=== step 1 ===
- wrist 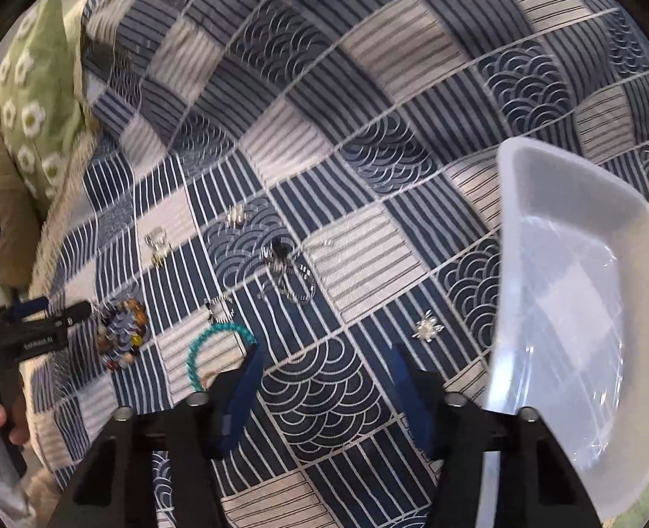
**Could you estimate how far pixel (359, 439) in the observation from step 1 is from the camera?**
14.8cm

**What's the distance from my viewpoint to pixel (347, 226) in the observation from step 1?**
21.2cm

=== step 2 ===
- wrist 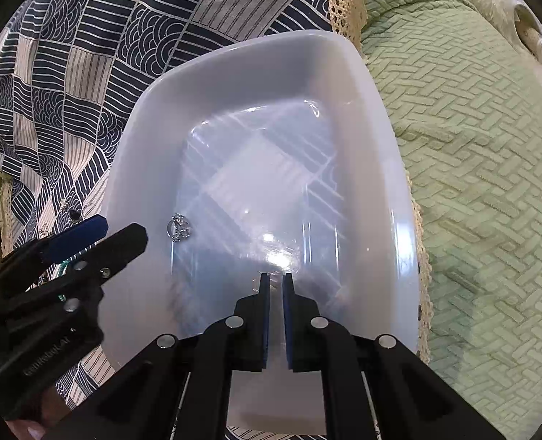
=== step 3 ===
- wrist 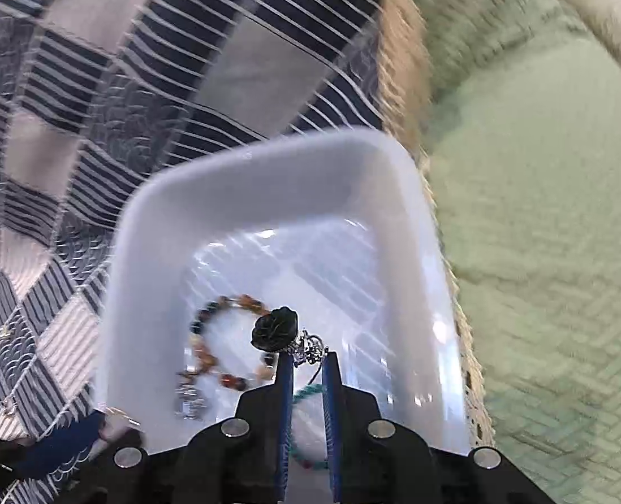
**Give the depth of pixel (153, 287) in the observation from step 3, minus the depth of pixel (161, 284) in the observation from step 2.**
6.1cm

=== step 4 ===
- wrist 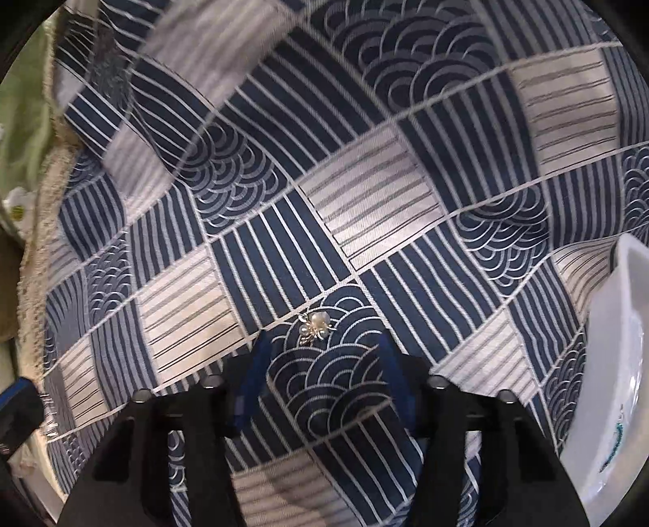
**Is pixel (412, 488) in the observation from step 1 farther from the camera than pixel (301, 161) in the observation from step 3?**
nope

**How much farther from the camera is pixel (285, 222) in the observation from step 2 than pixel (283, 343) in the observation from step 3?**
4.3cm

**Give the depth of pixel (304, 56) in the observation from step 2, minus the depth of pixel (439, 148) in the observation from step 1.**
-5.0cm

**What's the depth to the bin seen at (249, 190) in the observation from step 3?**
25.4cm

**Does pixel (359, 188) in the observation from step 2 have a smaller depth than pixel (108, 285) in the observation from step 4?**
yep

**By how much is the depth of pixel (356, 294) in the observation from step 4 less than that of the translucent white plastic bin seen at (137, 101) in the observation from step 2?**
3.3cm

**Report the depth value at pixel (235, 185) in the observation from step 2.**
19.6cm

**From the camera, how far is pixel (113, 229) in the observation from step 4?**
17.8cm

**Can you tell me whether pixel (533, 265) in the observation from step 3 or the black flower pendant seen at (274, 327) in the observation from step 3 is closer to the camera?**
the black flower pendant seen at (274, 327) in the observation from step 3

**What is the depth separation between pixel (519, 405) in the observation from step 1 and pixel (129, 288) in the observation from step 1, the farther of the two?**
7.8cm

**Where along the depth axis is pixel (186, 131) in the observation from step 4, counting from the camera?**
13.2cm

